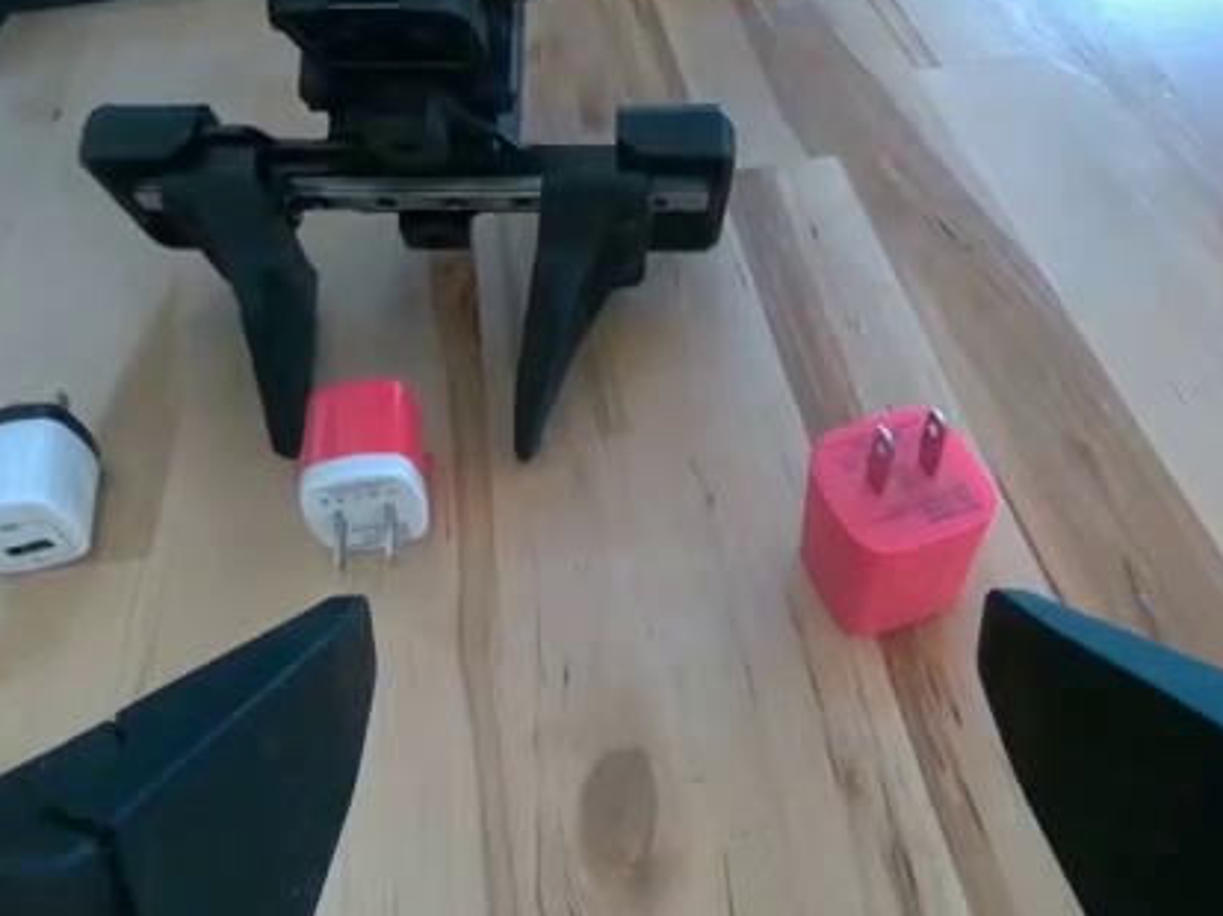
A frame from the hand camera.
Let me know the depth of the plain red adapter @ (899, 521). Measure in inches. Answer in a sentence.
Looking through the camera, the plain red adapter @ (899, 521) is about 7.9 in away.

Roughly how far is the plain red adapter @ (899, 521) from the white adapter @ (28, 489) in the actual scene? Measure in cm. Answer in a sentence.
From the plain red adapter @ (899, 521) to the white adapter @ (28, 489) it is 21.2 cm.

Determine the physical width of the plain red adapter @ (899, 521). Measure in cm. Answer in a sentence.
The plain red adapter @ (899, 521) is roughly 4.6 cm across.

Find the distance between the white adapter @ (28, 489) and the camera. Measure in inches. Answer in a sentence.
Relative to the camera, the white adapter @ (28, 489) sits at a depth of 9.5 in.

